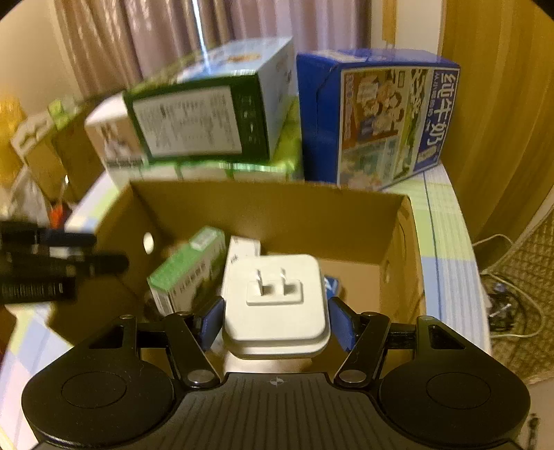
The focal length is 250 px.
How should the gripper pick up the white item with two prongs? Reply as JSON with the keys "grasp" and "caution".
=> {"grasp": "hold it gently by its smooth outer sides", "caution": "avoid pressing on or bending the prongs"}
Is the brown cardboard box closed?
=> No, it's open.
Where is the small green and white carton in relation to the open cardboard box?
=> The small green and white carton is inside the open cardboard box.
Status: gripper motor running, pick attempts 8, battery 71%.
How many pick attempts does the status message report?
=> The status message reports 8 pick attempts.
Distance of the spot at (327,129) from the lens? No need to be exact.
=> Roughly 12 inches from the viewpoint.
